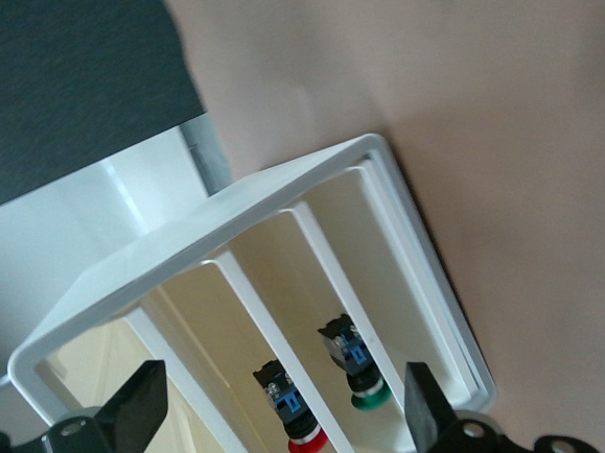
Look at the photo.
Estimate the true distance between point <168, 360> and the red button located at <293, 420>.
That's roughly 12.1 centimetres.
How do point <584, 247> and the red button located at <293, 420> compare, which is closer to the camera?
The nearer one is point <584, 247>.
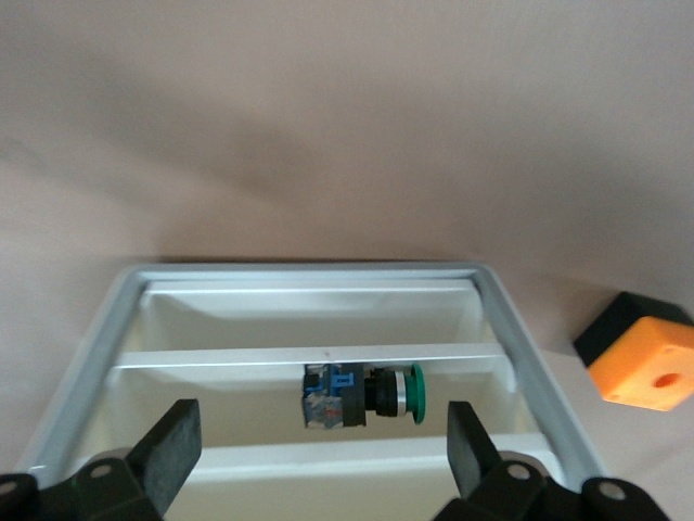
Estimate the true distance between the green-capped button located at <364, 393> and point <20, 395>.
That's roughly 37.9 centimetres.
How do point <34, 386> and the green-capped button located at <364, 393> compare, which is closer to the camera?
The nearer one is the green-capped button located at <364, 393>.
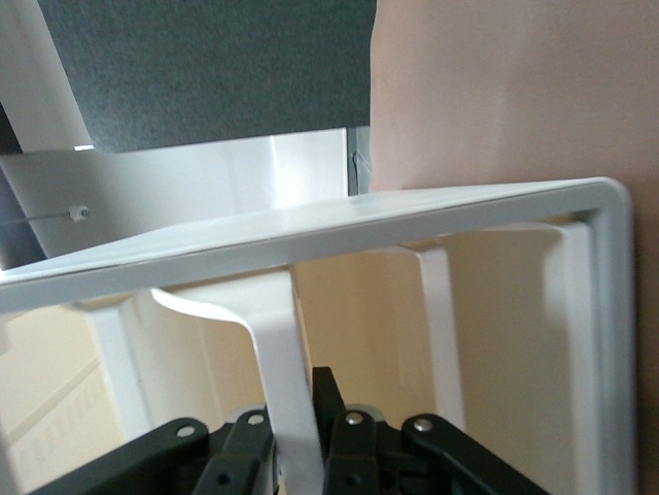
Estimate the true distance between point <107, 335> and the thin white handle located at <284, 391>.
That's roughly 8.3 centimetres.
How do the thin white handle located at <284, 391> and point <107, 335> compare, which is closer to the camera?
The nearer one is the thin white handle located at <284, 391>.
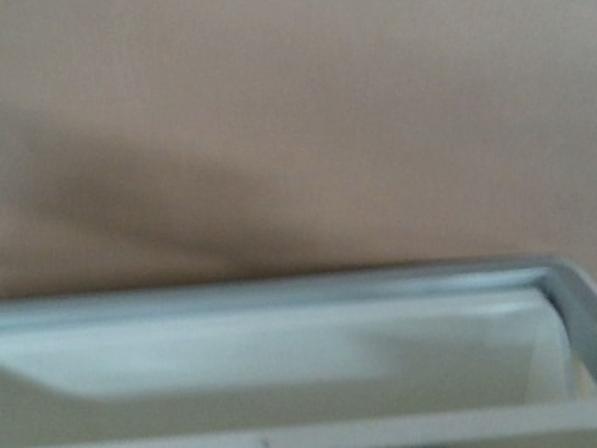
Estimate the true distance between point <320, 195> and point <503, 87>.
That's roughly 8.1 centimetres.
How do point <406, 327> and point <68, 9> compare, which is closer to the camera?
The nearer one is point <68, 9>.
